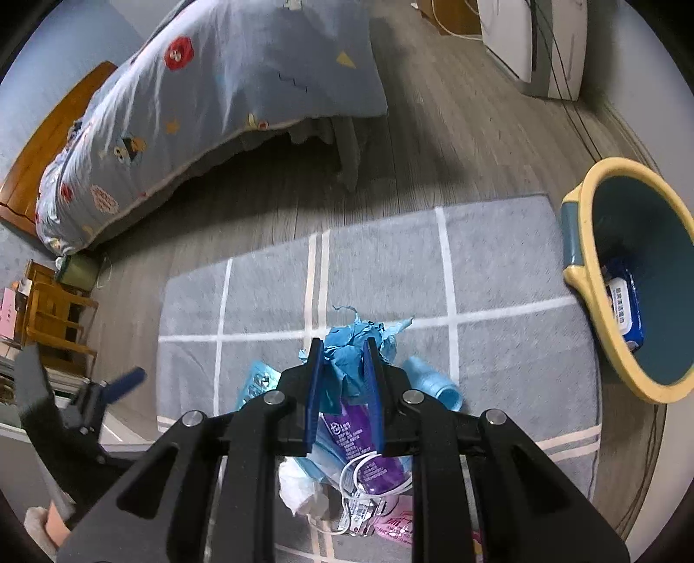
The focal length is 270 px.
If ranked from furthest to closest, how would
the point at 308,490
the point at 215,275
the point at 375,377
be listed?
1. the point at 215,275
2. the point at 308,490
3. the point at 375,377

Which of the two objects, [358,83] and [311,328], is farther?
[358,83]

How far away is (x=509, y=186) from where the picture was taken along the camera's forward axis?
0.455m

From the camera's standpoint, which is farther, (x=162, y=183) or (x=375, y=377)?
(x=162, y=183)

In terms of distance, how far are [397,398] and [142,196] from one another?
91.6cm

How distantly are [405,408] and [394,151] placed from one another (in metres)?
0.630

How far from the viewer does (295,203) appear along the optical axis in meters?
0.626

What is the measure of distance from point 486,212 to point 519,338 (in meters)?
0.119

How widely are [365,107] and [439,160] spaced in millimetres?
223

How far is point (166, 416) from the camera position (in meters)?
0.270

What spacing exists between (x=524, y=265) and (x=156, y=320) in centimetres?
90.9

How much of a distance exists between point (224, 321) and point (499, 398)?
11.38 inches

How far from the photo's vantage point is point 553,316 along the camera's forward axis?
16.8cm

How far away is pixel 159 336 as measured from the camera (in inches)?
12.56

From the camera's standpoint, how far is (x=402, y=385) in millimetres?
88

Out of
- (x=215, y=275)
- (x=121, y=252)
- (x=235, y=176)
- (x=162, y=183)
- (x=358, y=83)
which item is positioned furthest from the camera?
(x=121, y=252)

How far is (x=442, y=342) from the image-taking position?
7.95 inches

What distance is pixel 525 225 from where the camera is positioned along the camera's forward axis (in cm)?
20.1

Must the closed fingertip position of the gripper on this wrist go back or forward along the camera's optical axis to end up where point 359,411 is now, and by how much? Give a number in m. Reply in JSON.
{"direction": "forward", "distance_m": 0.058}

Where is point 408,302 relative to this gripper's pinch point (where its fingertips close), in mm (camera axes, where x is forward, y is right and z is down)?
(94, 54, -21)

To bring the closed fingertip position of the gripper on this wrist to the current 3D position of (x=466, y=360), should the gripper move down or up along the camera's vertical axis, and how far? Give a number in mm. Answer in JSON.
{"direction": "down", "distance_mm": 24}

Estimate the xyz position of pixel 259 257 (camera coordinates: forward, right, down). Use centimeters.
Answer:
(29.6, -9.7, -3.0)

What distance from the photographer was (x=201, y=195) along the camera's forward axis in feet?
2.644

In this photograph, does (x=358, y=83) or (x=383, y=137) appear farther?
(x=383, y=137)

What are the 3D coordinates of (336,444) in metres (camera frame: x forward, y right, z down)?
(0.176, -0.005, 0.123)

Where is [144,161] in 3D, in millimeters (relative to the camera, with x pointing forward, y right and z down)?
(513, -536, -330)

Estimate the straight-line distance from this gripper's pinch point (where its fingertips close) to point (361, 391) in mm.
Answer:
19
